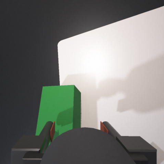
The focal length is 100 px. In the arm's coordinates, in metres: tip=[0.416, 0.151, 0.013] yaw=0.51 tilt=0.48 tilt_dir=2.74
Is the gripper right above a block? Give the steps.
Block: pixel (60, 108)
Spot straight below the gripper: (84, 124)
Error right in the picture ≈ -0.028 m
Error up in the picture ≈ 0.025 m
Picture right, in the arm's axes = (cos(yaw), sin(yaw)) = (cos(0.51), sin(0.51)) = (0.873, 0.488)
Picture up, in the arm's axes = (-sin(yaw), cos(yaw)) = (-0.488, 0.873)
Move = error right × picture right + error up × picture up = -0.028 × (0.873, 0.488) + 0.025 × (-0.488, 0.873) = (-0.037, 0.008) m
Target = tip + move = (0.416, 0.151) + (-0.037, 0.008) = (0.379, 0.159) m
Distance to move = √((-0.037)² + 0.008²) = 0.038 m
Lined up (within 0.02 m)? 0.038 ≥ 0.02, so no
